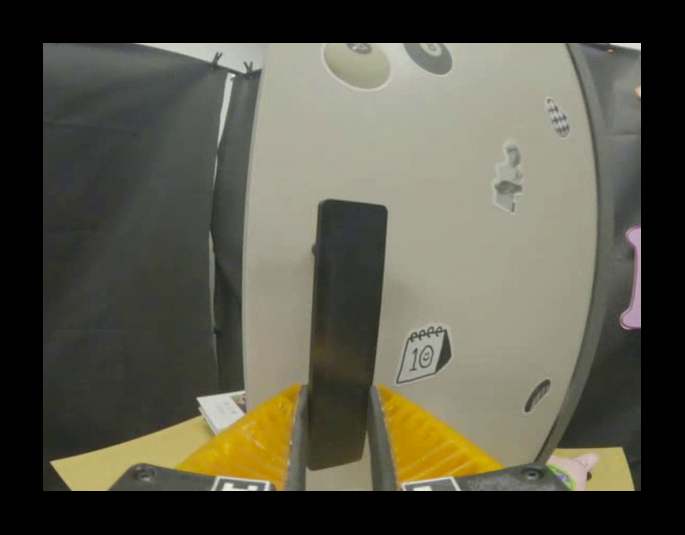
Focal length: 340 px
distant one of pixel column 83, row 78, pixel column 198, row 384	pixel column 198, row 384
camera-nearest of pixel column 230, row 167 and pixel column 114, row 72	pixel column 114, row 72
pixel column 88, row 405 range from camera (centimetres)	85
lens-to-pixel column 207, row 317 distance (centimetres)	132
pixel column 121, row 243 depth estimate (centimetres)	100
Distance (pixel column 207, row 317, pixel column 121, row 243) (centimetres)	51
